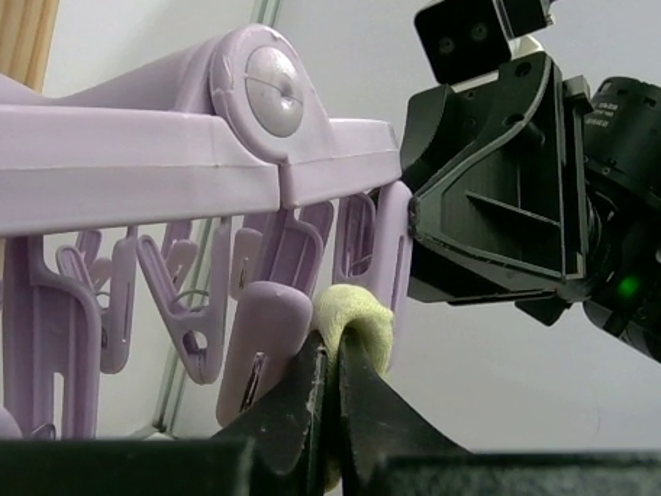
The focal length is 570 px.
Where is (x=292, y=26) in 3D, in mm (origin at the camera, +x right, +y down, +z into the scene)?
(-56, -322, 842)

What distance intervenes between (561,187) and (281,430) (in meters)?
0.177

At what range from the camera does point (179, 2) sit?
69.2 cm

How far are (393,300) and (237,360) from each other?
5.6cm

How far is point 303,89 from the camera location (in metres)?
0.111

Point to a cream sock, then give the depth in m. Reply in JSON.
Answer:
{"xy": [360, 325], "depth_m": 0.140}

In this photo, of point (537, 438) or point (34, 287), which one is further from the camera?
point (537, 438)

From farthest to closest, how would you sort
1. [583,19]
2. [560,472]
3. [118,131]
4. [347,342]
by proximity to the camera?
[583,19]
[347,342]
[118,131]
[560,472]

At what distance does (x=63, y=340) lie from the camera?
10.2 cm

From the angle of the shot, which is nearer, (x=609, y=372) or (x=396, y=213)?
(x=396, y=213)

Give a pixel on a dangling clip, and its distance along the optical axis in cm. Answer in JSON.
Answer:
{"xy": [265, 357], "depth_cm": 12.5}

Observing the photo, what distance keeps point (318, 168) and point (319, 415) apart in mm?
50

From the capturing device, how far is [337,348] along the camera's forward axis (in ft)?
0.431

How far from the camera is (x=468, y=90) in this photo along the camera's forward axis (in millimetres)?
274

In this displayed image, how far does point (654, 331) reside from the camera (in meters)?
0.298

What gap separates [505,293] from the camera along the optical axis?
0.228m

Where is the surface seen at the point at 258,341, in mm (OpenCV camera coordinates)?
(-16, 21, 124)

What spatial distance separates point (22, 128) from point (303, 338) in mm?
73

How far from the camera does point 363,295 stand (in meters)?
0.144
